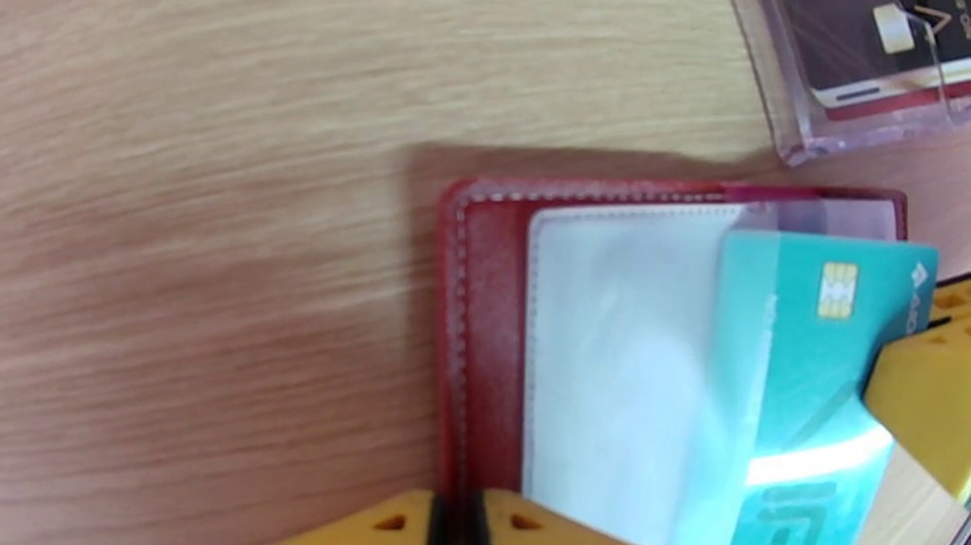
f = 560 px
Question: Scanning the gripper left-to-right across the camera view, does it line up with the teal credit card at pixel (815, 304) after or before crossing where it is now?
Answer: After

Question: If only the right half of the picture were blacked out, would the teal credit card at pixel (815, 304) be mostly blacked out too?
Answer: Yes

